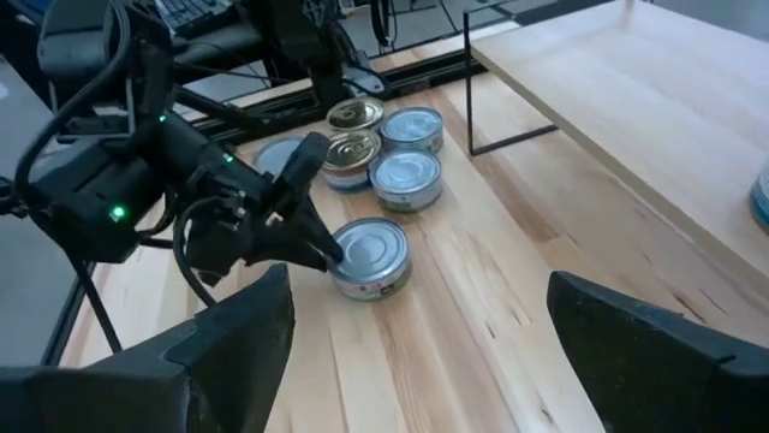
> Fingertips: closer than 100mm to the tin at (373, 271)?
no
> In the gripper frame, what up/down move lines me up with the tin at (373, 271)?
down by 122mm
